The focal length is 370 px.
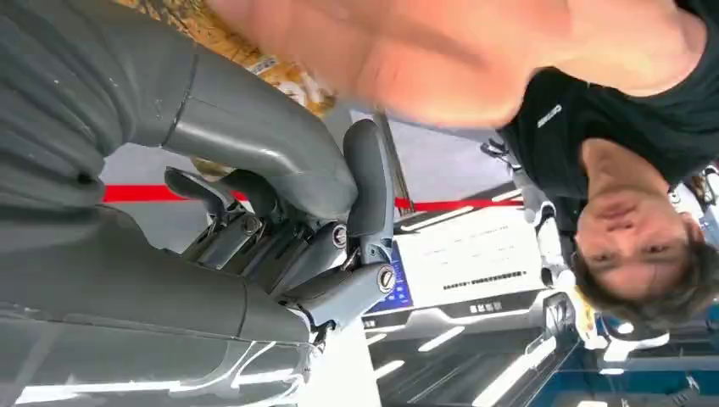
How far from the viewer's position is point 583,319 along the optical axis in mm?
1448

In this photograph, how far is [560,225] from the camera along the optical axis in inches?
56.86

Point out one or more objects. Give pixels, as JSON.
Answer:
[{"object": "patterned yellow-brown card", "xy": [255, 56]}]

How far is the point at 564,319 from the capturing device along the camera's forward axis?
4053mm
